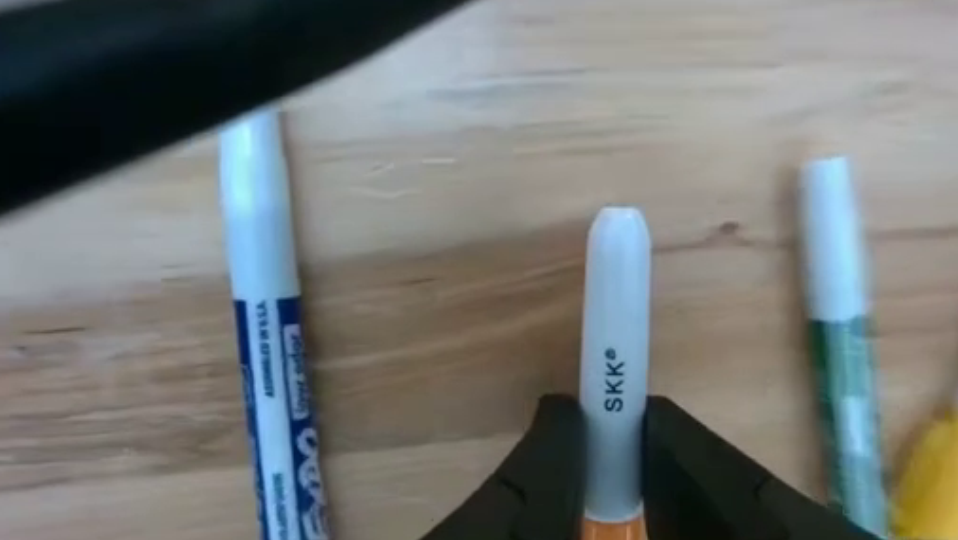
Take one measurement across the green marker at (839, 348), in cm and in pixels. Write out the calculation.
Physical size ~ 1.0 cm
Edge pixels: (813, 351), (869, 346)
Size in pixels = sqrt((869 - 813)**2 + (351 - 346)**2) = 56 px
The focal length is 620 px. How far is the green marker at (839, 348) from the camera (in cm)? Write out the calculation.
Distance = focal length * physical size / size in pixels = 620 * 1.0 / 56 = 11.1 cm
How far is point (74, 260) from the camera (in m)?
0.095
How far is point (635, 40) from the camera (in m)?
0.106
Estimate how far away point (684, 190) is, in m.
0.113
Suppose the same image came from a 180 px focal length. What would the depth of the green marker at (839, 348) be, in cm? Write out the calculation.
Distance = focal length * physical size / size in pixels = 180 * 1.0 / 56 = 3.2 cm
